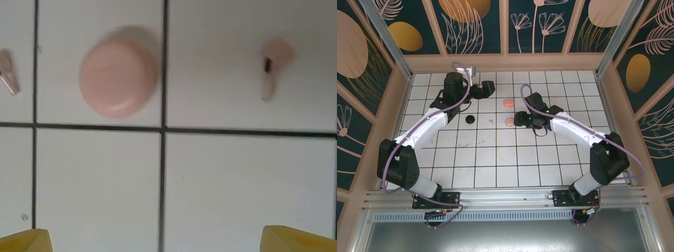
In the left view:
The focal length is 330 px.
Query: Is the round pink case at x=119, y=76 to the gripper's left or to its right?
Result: I'm going with left.
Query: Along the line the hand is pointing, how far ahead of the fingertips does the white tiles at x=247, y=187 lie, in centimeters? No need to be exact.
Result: Around 9 centimeters to go.
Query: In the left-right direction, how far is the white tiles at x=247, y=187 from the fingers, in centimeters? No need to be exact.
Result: 6 centimeters to the right.
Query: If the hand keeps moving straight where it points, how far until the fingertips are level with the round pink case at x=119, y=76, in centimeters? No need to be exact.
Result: 12 centimeters or so.
